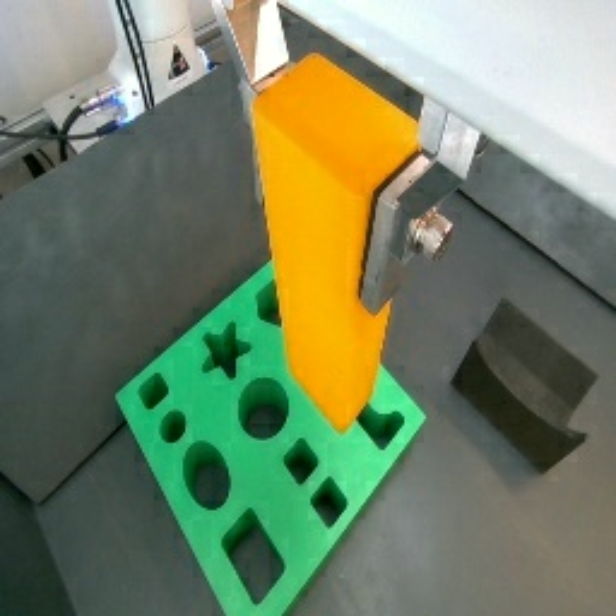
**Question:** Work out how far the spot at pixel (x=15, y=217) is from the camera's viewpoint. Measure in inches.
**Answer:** about 14.2 inches

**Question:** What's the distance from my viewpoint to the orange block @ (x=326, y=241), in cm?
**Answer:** about 13.5 centimeters

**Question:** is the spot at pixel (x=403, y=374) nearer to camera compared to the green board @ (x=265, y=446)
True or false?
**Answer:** false

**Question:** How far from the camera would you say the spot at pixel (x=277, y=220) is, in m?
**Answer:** about 0.155 meters

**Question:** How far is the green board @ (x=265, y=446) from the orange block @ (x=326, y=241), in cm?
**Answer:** about 26.8 centimeters

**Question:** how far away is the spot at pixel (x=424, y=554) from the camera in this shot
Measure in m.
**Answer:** about 0.374 meters

